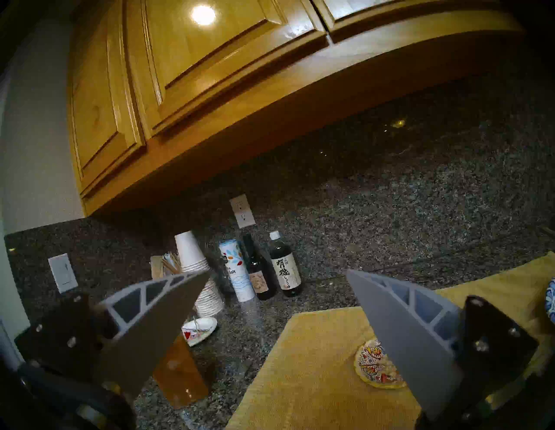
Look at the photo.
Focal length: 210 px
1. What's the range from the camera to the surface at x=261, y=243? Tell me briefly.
The camera is 73 cm from the surface at x=261, y=243.
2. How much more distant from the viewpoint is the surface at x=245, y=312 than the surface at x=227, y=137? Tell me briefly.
Approximately 18 cm.
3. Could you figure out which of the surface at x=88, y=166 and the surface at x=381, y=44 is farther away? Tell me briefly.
That's the surface at x=88, y=166.
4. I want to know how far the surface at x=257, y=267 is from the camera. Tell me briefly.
It's about 67 cm away.
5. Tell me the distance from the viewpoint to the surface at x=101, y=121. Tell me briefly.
I'd estimate 51 cm.
